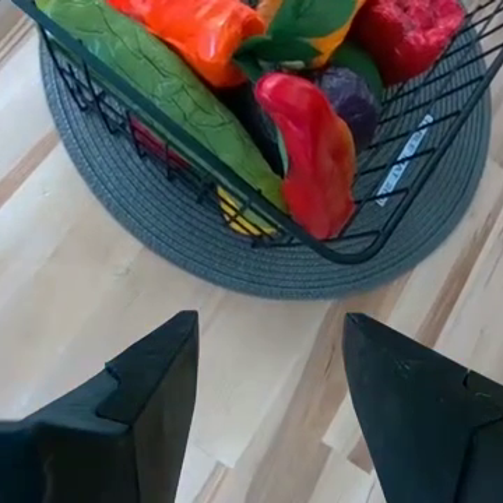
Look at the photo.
the basket seen at column 401, row 140 less than 14 centimetres from the end effector fingertips -> Nope.
